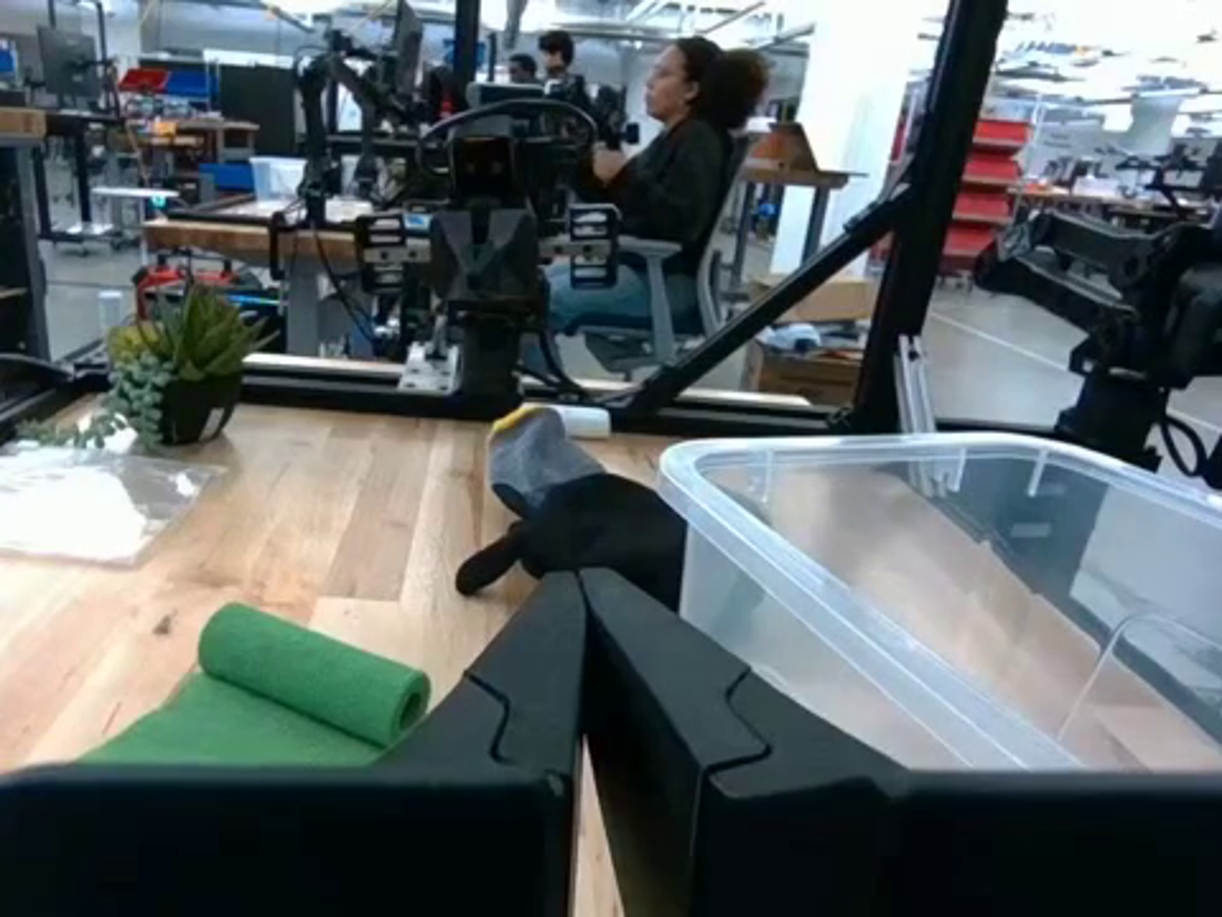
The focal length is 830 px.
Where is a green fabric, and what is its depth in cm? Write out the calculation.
Location: (337, 683)
Endpoints: (298, 708), (326, 637)
Apparent size = sqrt((326 - 298)**2 + (708 - 637)**2) = 76 px
Physical size ~ 3.3 cm
Depth = focal length * physical size / apparent size = 830 * 3.3 / 76 = 36.0 cm
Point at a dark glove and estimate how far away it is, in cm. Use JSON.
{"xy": [602, 523], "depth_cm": 47.4}
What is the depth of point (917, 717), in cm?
16.1
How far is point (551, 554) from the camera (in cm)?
47.2
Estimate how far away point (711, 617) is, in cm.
27.4
